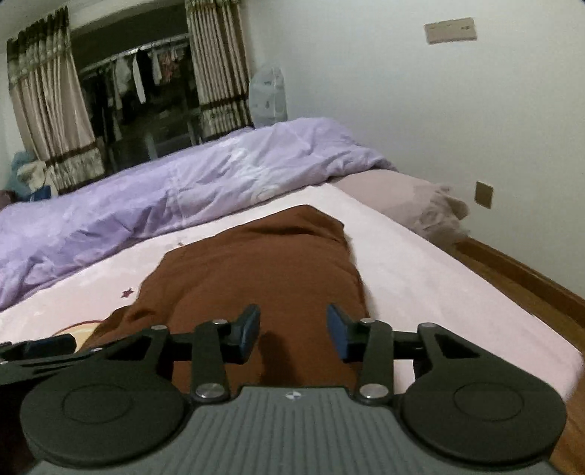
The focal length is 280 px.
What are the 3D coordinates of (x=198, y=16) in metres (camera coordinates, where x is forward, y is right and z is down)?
(1.979, -0.908, -2.148)

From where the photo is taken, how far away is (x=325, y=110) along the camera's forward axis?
1747mm

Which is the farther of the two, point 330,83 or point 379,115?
point 330,83

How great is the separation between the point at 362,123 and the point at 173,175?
1113 millimetres

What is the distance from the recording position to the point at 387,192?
0.56 meters

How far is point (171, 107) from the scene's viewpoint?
2844mm

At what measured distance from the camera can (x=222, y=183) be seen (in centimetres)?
62.4

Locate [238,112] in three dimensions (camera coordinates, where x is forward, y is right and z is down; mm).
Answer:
(2493, -518, -1203)

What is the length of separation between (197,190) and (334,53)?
4.358ft

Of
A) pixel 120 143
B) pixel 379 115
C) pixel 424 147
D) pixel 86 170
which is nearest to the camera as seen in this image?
pixel 424 147

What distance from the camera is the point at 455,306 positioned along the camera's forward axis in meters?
0.26

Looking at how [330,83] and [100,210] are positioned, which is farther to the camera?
[330,83]

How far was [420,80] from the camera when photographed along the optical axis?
95.5 centimetres

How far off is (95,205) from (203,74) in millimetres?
2143

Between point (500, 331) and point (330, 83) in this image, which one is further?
point (330, 83)

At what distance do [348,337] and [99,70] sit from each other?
3.66 metres

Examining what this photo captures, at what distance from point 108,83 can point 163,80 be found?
0.67 m

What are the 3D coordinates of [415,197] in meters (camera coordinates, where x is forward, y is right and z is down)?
(0.533, 0.250, -0.083)

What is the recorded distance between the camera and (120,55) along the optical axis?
2.26 m

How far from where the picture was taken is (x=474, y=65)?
68.8 centimetres

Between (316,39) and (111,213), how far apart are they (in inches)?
63.45

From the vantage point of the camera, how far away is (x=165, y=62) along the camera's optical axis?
8.354ft

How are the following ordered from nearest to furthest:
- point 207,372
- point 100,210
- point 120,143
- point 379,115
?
point 207,372 → point 100,210 → point 379,115 → point 120,143
